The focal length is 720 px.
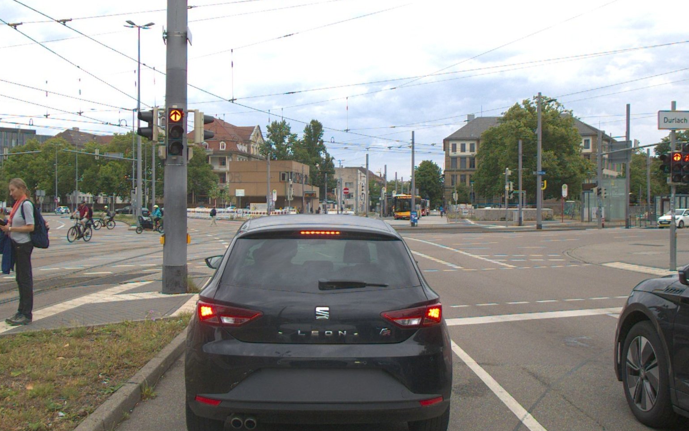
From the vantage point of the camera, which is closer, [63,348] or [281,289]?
[281,289]

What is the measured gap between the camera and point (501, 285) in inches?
611

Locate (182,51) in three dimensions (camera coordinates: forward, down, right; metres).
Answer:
(12.78, -2.79, -2.91)

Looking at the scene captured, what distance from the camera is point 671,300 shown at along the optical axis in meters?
5.16

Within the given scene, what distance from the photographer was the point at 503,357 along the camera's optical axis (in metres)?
7.81

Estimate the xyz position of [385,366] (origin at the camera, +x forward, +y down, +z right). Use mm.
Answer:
(4188, 833, 233)

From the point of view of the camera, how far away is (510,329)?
963 cm

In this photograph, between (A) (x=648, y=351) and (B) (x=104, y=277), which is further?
(B) (x=104, y=277)

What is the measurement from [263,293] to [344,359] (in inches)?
24.2

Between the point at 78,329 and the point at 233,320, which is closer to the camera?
the point at 233,320

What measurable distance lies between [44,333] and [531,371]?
5.30 m

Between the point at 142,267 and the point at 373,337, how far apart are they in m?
16.3

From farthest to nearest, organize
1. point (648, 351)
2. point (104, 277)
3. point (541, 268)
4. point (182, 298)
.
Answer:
point (541, 268), point (104, 277), point (182, 298), point (648, 351)

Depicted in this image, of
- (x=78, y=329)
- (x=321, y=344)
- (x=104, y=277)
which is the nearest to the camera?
(x=321, y=344)

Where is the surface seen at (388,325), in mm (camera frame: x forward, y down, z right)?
(4228, 614, 254)

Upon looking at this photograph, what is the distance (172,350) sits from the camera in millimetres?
7111

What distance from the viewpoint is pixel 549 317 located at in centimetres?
1077

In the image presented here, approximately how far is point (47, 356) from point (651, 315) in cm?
533

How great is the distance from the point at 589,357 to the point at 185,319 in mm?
4714

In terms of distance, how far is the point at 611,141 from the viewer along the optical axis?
5421 centimetres

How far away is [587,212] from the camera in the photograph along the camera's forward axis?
74083 millimetres

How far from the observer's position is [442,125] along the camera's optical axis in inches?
1435

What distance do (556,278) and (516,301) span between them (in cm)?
544
